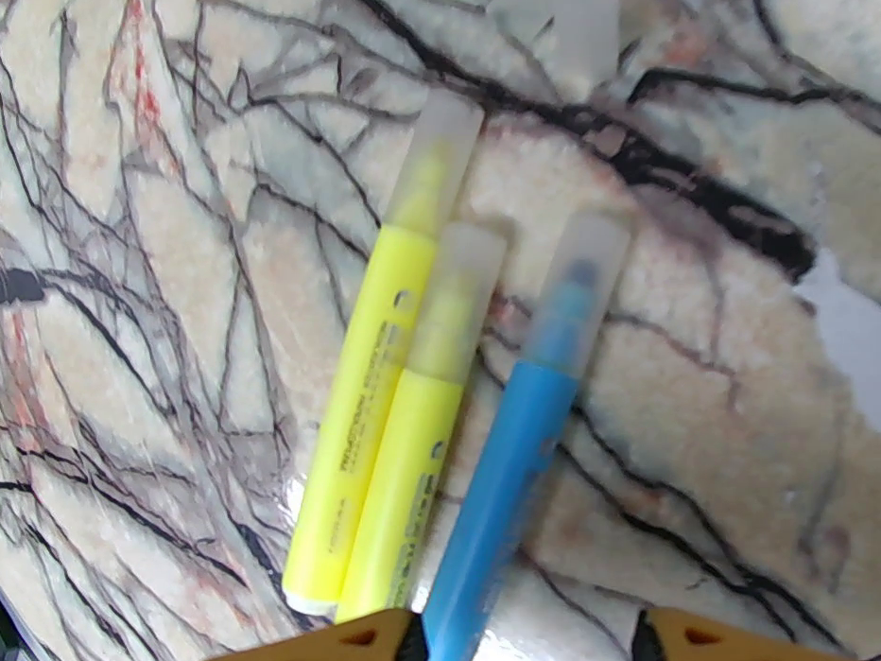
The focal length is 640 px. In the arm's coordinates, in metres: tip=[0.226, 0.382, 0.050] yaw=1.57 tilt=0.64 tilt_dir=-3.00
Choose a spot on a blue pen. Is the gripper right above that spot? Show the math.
Blue pen: pixel (587, 263)
Going straight down, the gripper lands at: (566, 519)
Offset right in the image ≈ 0.006 m
Offset up in the image ≈ 0.060 m
Image right, in the arm's axes = (cos(yaw), sin(yaw)) = (cos(1.57), sin(1.57)) = (0.001, 1.000)
Image up, in the arm's axes = (-sin(yaw), cos(yaw)) = (-1.000, 0.001)
Move = offset right × image right + offset up × image up = 0.006 × (0.001, 1.000) + 0.060 × (-1.000, 0.001) = (-0.060, 0.006) m
New position = tip + move = (0.226, 0.382) + (-0.060, 0.006) = (0.166, 0.388) m
Distance to move = √((-0.060)² + 0.006²) = 0.060 m
Lined up (within 0.02 m)? 0.060 ≥ 0.02, so no
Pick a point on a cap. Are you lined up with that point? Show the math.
Cap: pixel (465, 269)
Going straight down, the gripper lands at: (566, 519)
Offset right in the image ≈ -0.022 m
Offset up in the image ≈ 0.059 m
Image right, in the arm's axes = (cos(yaw), sin(yaw)) = (cos(1.57), sin(1.57)) = (0.001, 1.000)
Image up, in the arm's axes = (-sin(yaw), cos(yaw)) = (-1.000, 0.001)
Move = offset right × image right + offset up × image up = -0.022 × (0.001, 1.000) + 0.059 × (-1.000, 0.001) = (-0.059, -0.022) m
New position = tip + move = (0.226, 0.382) + (-0.059, -0.022) = (0.167, 0.360) m
Distance to move = √((-0.059)² + (-0.022)²) = 0.063 m
Lined up (within 0.02 m)? 0.063 ≥ 0.02, so no
